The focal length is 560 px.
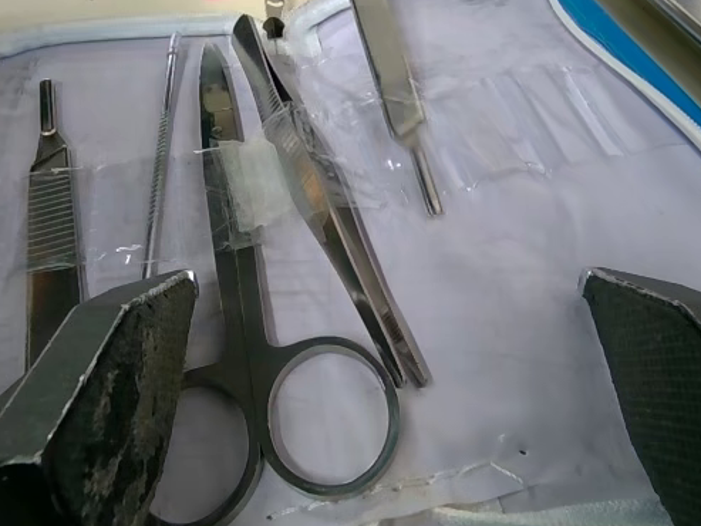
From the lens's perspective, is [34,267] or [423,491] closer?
[423,491]

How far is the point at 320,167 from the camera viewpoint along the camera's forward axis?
4.84 inches

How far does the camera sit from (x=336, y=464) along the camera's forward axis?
0.287ft

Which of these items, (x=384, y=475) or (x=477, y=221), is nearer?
(x=384, y=475)

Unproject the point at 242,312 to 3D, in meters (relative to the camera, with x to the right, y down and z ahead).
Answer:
(-0.020, 0.009, 0.105)

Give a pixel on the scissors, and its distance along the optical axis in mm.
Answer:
(265, 347), 101 mm

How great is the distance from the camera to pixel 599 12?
6.36 inches

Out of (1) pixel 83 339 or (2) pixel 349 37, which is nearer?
(1) pixel 83 339

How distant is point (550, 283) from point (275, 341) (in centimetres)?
5.3

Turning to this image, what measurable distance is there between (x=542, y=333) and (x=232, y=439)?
2.25 inches

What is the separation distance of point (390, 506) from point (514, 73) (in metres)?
0.11

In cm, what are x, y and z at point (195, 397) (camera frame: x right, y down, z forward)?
(-2.8, 2.4, 10.0)

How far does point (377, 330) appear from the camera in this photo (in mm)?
102

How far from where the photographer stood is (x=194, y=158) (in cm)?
12.6

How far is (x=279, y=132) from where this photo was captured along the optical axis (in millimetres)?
132

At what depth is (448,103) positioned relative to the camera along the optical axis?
5.41 inches

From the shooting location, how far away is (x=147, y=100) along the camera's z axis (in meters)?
0.14
